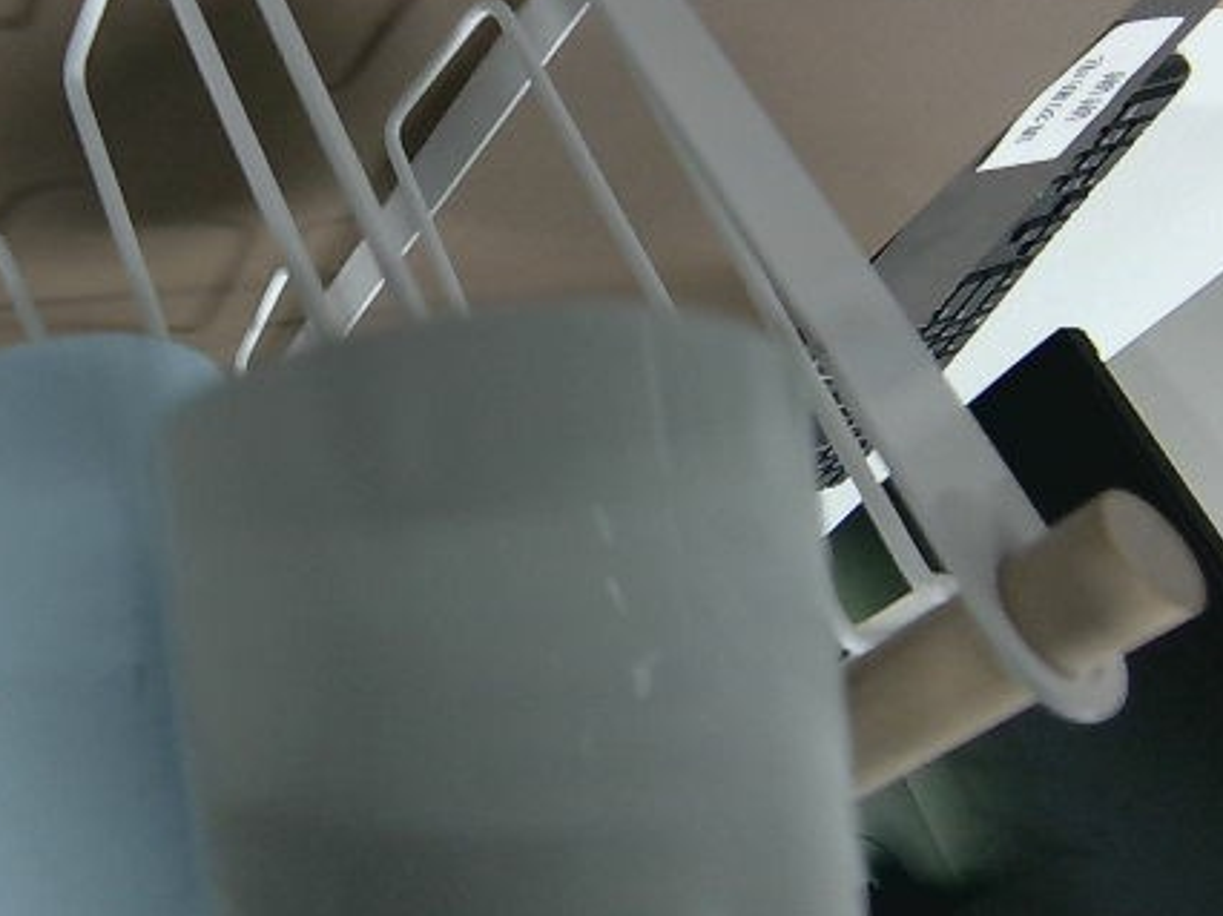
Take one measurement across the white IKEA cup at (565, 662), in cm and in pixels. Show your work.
True size ~ 6.0 cm
Opposite edges: (179, 701), (827, 637)
Size in pixels = sqrt((827 - 179)**2 + (701 - 637)**2) = 651 px
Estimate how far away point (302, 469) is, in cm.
11.2
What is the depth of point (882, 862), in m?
0.647
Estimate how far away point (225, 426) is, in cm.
12.0
